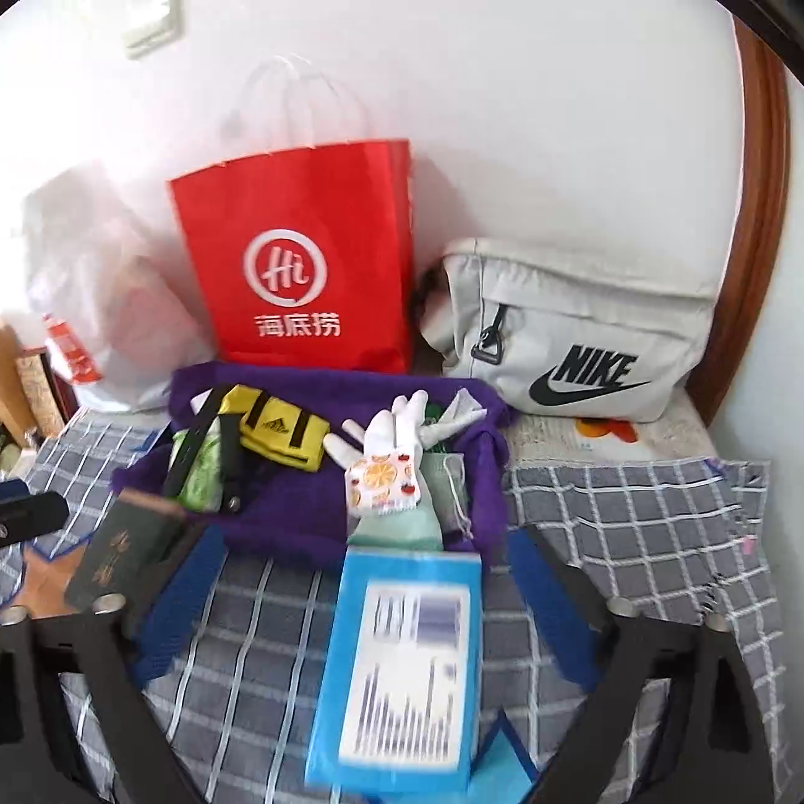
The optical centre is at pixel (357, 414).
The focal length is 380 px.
Could you estimate the x, y, z coordinates of the white glove relative to the camera? I'd like them in cm, and the axes are x right, y down, z forward. -> (2.1, 2.2, 33.9)
Locate the yellow pouch in 3D relative to the camera. Output x, y, z in cm, where the axes are x right, y down, z forward. -> (-7.9, 1.2, 36.3)
